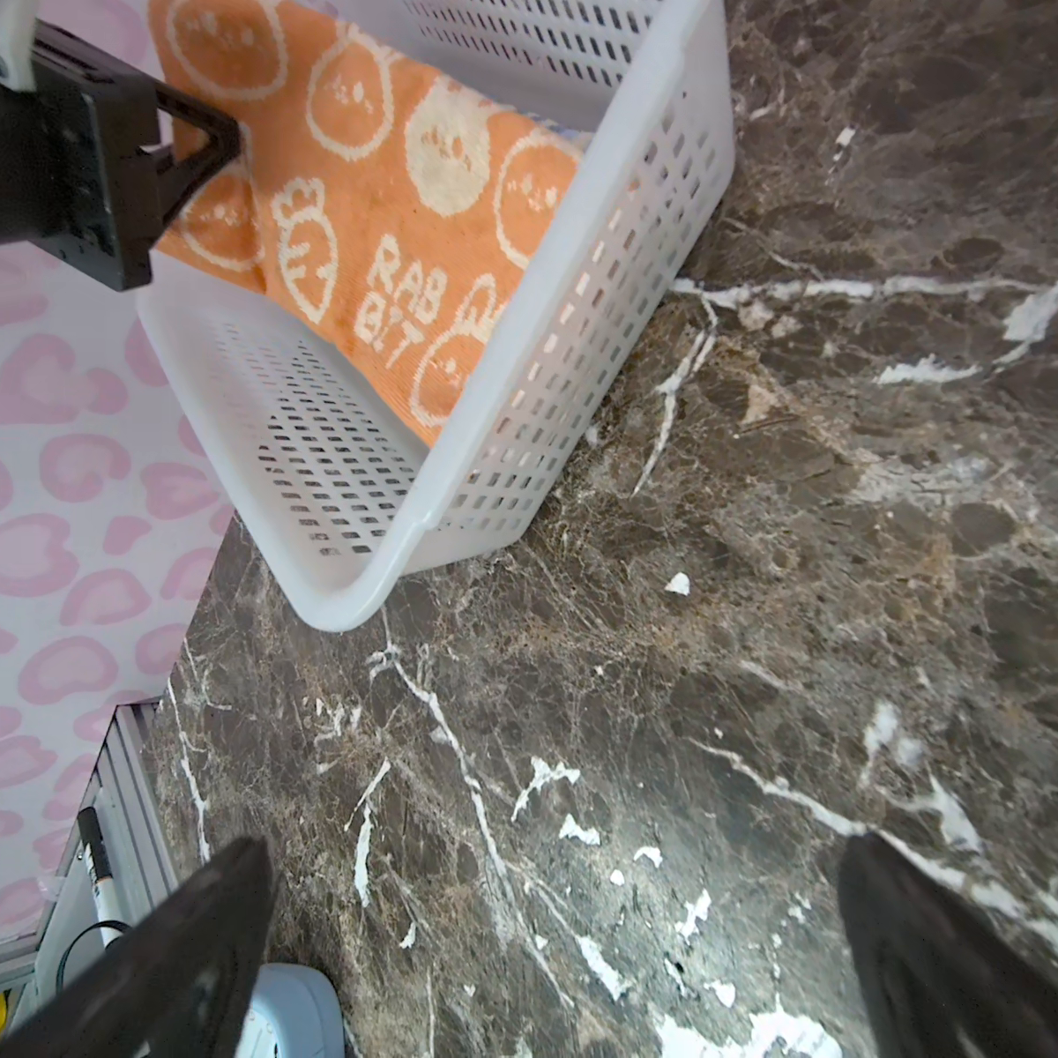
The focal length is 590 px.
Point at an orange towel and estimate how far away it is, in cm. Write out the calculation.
Position in the image: (383, 207)
Opposite edges: (258, 290), (385, 47)
Apparent size = √((385 - 258)² + (290 - 47)²) = 274 px
Real size ≈ 12.8 cm
Depth = focal length × real size / apparent size = 590 × 12.8 / 274 = 27.6 cm
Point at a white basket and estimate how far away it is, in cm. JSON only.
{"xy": [359, 509], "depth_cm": 27.6}
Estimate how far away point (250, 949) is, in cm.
9.0
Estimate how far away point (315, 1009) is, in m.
0.322
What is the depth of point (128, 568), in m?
0.532
